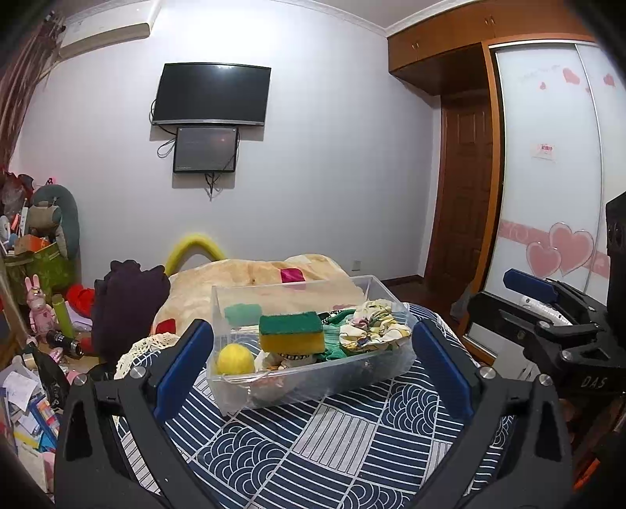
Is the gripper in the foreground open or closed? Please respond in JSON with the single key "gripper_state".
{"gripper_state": "open"}

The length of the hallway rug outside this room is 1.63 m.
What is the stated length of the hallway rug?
1.63 m

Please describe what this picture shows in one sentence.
The picture shows a cluttered bedroom seen from behind a pair of black gripper jaws with blue pads, with a clear plastic container of assorted items resting on a blue and white patterned cloth.

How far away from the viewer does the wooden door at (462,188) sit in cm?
The camera sees the wooden door at (462,188) at a depth of 184.0 cm.

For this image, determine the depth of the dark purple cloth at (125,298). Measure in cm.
The camera is separated from the dark purple cloth at (125,298) by 55.6 cm.

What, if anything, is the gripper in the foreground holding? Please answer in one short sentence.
The gripper does not appear to be holding anything.

